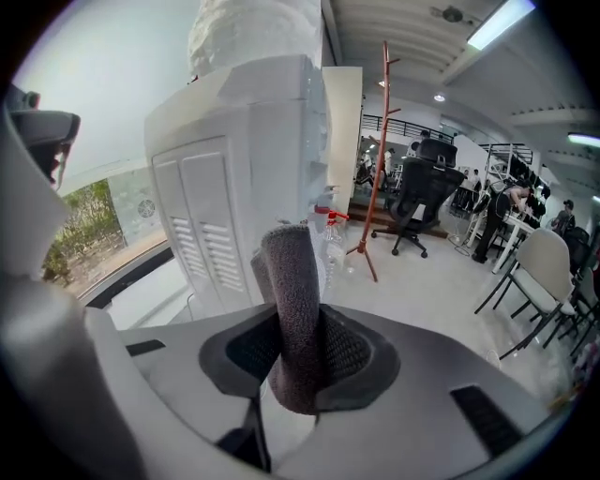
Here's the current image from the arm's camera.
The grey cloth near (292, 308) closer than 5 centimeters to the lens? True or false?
False.
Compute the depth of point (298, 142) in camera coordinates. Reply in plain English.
The depth is 10.9 centimeters.
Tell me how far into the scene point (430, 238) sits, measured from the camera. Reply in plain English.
I'd say 165.9 centimeters.
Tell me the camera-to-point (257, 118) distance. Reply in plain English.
The depth is 10.5 centimeters.
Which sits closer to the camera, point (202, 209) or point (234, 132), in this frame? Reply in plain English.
It's point (234, 132).
